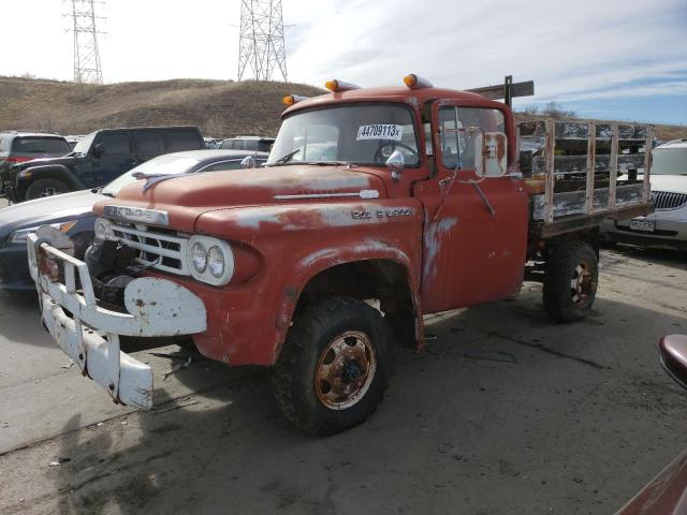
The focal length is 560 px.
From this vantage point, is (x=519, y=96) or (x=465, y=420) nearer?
(x=465, y=420)

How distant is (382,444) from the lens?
336 cm

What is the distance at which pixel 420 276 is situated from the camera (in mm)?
3865

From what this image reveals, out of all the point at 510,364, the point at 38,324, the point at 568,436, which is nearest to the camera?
the point at 568,436

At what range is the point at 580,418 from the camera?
368 centimetres

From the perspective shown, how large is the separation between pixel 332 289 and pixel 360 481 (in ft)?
4.26

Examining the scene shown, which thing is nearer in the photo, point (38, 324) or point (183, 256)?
point (183, 256)

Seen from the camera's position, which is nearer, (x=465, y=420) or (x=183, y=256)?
(x=183, y=256)

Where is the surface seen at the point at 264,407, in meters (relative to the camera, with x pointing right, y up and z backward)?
(-0.55, -1.04, -3.87)

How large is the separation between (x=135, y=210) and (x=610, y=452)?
3186mm

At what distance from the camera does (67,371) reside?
4.48 meters

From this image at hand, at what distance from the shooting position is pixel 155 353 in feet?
15.3

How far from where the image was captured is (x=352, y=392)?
3.47 meters

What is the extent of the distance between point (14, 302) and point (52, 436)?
11.5 ft

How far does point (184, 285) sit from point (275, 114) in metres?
46.1

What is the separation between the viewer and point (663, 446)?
333cm

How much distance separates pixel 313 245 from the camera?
312cm

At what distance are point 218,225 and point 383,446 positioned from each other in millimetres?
1646

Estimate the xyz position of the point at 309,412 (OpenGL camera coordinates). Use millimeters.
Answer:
(-197, -903, -3236)

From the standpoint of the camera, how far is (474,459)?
10.5ft

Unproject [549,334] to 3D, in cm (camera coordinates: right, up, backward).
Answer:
(198, -74, -536)

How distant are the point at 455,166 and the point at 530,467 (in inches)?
82.4

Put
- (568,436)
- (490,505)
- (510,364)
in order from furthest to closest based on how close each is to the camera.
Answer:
(510,364) → (568,436) → (490,505)
